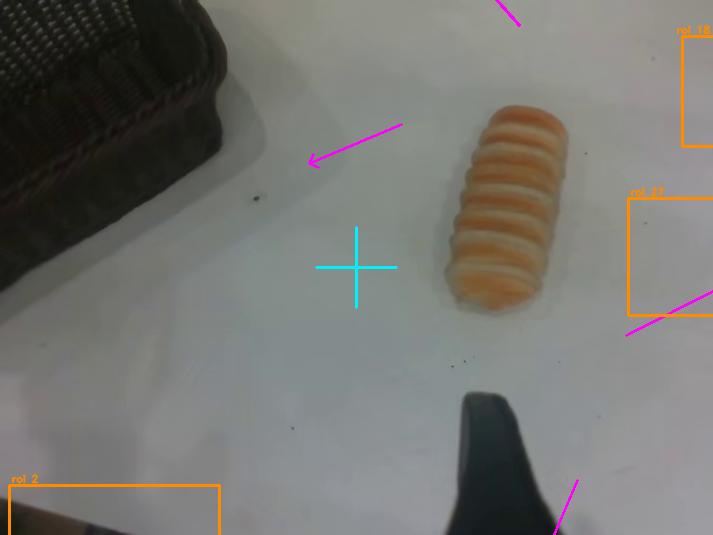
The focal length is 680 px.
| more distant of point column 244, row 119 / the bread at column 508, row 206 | point column 244, row 119 |
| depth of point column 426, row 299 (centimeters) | 47 |
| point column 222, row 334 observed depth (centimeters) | 48 |
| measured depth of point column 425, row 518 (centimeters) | 41 |
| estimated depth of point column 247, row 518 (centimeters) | 43 |
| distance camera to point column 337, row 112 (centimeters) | 53 |
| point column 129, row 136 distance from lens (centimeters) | 43 |
